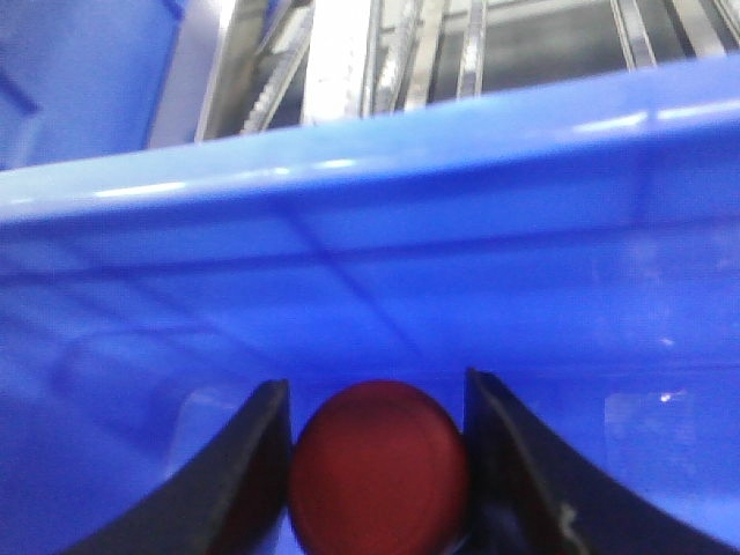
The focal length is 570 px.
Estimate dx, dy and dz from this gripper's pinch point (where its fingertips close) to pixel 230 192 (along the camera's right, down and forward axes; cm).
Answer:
(-3.2, -4.7, 0.4)

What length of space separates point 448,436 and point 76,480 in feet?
0.593

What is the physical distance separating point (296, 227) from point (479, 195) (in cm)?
4.2

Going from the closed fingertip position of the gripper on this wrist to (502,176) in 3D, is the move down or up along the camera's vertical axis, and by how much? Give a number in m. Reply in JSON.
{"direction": "up", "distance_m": 0.049}

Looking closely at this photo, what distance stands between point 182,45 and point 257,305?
0.301 meters

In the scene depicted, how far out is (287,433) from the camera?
4.17 inches

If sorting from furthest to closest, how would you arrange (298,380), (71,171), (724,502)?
1. (298,380)
2. (724,502)
3. (71,171)

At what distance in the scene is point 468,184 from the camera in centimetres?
11.2

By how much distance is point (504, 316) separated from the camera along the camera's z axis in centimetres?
17.7

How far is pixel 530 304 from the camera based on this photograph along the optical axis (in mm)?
167

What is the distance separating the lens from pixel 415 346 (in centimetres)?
21.1

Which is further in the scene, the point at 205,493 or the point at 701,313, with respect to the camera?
the point at 701,313

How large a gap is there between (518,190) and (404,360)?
0.418 feet

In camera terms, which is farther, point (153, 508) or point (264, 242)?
point (264, 242)

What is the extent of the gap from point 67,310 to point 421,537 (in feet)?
0.493

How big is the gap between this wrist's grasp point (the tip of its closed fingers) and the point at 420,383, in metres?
0.133

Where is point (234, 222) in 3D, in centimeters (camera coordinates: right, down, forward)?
(-3.0, -1.0, 13.1)

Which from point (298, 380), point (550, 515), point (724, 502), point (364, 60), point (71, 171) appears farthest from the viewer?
point (364, 60)

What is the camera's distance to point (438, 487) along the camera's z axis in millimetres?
102

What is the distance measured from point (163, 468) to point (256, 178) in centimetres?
20.2

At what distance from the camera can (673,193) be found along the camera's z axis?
0.113 meters

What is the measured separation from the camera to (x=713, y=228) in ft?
0.408

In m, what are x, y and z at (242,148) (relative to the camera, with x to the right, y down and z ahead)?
(-0.027, -0.025, 0.122)

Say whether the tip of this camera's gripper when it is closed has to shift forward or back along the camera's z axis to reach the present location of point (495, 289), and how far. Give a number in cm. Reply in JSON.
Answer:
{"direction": "forward", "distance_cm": 4.2}

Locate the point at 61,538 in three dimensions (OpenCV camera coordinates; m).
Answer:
(-0.114, 0.103, 0.215)

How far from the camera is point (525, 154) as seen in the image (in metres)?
0.104

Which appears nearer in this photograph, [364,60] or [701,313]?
[701,313]
